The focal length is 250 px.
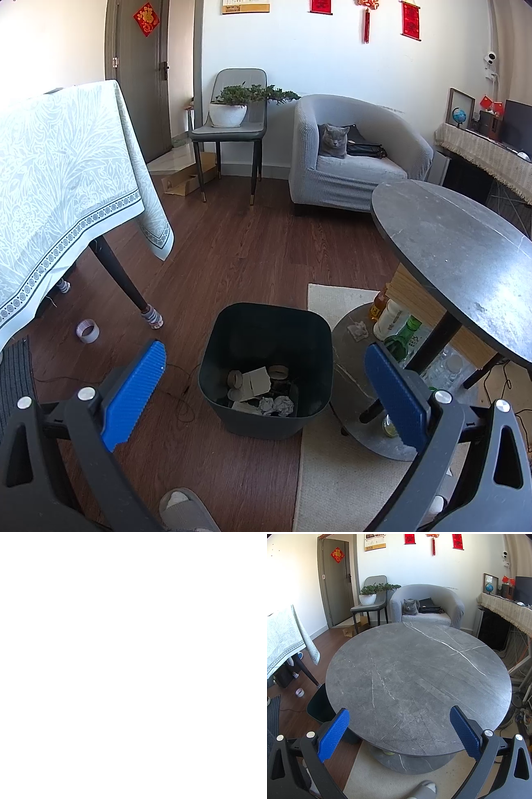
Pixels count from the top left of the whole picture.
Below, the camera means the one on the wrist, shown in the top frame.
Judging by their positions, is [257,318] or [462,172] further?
[462,172]

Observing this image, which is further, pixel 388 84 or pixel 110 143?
pixel 388 84

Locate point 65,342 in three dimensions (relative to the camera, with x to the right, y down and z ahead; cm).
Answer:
(-73.1, 27.6, 66.6)

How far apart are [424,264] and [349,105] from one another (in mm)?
1522

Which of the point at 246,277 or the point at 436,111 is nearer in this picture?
the point at 246,277

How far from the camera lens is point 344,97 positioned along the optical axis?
1.309 metres

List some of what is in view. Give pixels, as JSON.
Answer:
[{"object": "dark trash bin", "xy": [221, 392]}]

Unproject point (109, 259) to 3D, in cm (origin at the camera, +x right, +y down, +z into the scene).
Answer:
(-39.0, -1.8, 54.2)

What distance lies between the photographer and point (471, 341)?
29.8 cm

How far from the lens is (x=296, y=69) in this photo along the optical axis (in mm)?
1270

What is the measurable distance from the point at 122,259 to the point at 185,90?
252.9cm

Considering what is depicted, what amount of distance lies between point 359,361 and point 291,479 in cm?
34.4

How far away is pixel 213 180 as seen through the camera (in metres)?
1.749

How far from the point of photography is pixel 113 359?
2.138 ft

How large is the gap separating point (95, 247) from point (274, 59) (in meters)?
1.581

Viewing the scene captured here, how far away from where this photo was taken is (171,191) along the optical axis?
1571mm

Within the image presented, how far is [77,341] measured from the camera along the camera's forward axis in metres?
0.678

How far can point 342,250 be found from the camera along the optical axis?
45.02 inches
